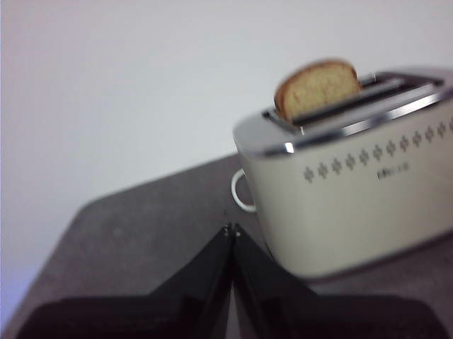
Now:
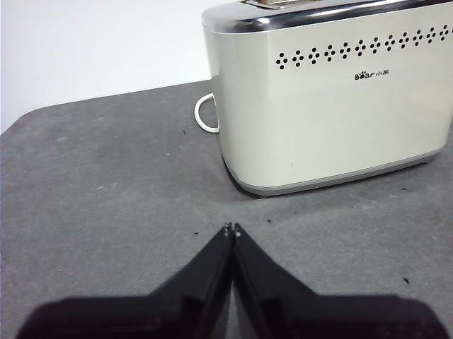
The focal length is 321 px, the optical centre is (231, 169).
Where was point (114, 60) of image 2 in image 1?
[154, 149]
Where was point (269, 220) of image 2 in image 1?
hidden
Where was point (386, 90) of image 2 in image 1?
[409, 179]
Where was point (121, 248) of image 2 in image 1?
out of view
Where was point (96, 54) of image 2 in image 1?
[138, 147]
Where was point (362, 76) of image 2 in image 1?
[384, 174]
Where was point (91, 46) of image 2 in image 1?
[133, 141]
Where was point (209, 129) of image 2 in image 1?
[247, 209]
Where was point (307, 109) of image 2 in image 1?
[338, 206]
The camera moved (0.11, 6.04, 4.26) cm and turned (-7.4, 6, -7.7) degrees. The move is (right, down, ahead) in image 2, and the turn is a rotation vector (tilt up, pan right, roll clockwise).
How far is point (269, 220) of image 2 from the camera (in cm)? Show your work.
Same point in image 1: hidden, so can't triangulate
Depth ≈ 31.9 cm
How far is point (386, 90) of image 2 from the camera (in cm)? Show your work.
Same point in image 1: (409, 179)
Lens distortion: small
Without the rotation = (409, 179) rotated by (7.4, -6, 7.7) degrees = (367, 159)
Parallax in y = 159 - 90 = 69 px
Pixels from centre = 159 - 169 = -10 px
Depth = (focal length * move down - pixels from centre * move ahead) / parallax = (321 * 6.04 - (-10) * 4.26) / 69 = (1938.84 - (-42.6)) / 69 = 1981.44 / 69 = 28.7 cm
